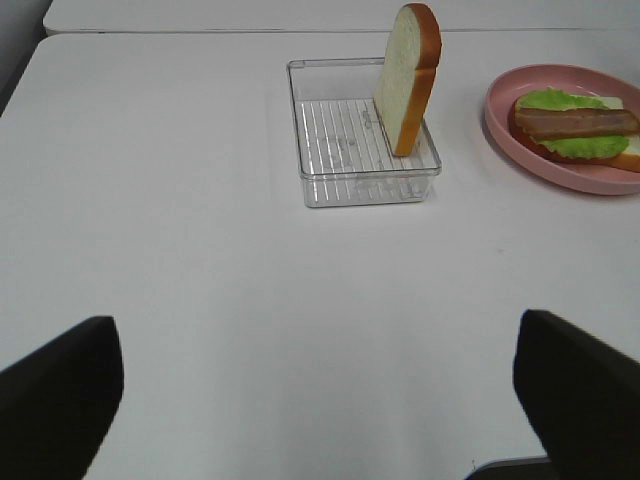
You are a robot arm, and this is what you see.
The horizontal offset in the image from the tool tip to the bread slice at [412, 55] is 9.4 cm to the right.
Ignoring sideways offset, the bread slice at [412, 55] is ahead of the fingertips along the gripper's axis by 38.6 cm.
